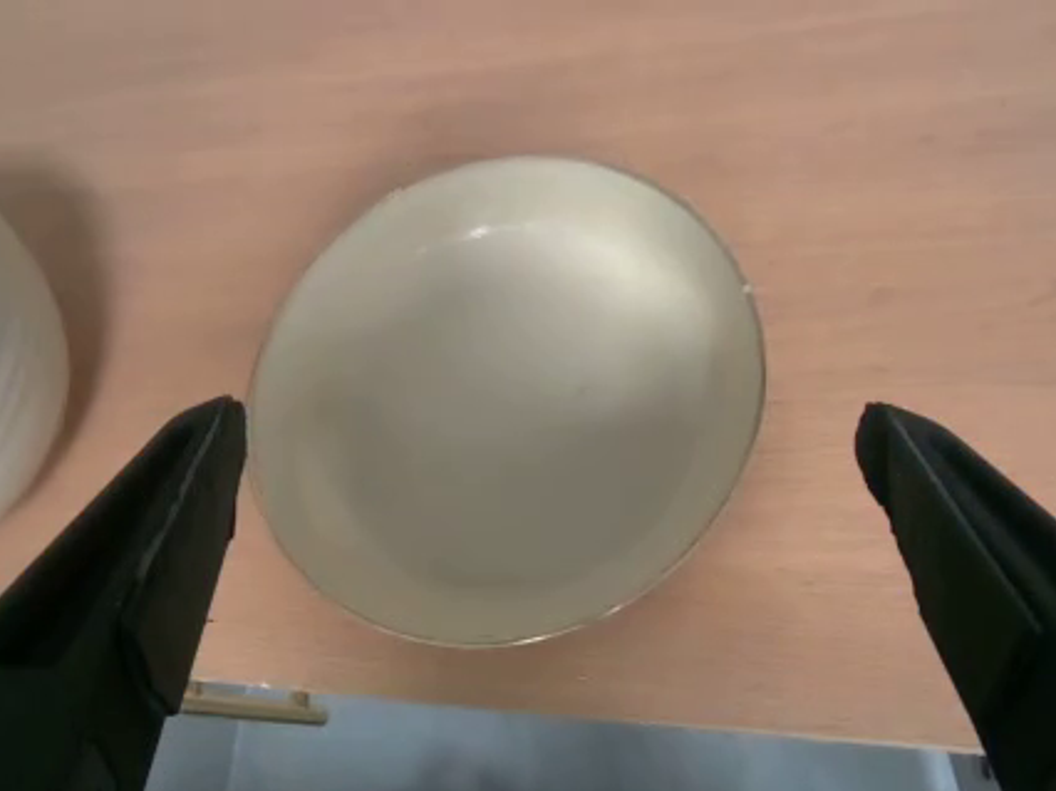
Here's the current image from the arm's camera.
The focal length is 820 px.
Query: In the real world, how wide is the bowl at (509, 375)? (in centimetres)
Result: ~14.9 centimetres
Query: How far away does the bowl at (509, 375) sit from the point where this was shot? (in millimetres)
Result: ~254 millimetres
